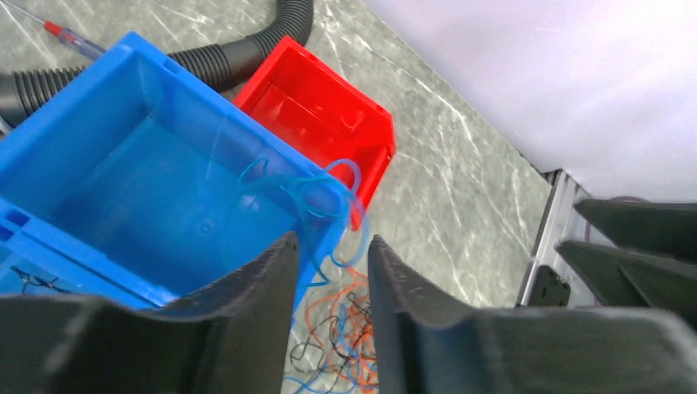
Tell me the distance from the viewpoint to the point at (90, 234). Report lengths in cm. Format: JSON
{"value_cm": 31.3}
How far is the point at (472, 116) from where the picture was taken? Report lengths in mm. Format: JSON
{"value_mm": 568}
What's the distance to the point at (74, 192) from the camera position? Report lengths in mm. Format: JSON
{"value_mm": 313}
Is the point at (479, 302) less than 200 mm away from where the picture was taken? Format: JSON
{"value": false}
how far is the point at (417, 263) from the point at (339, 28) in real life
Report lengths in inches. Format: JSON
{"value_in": 13.3}
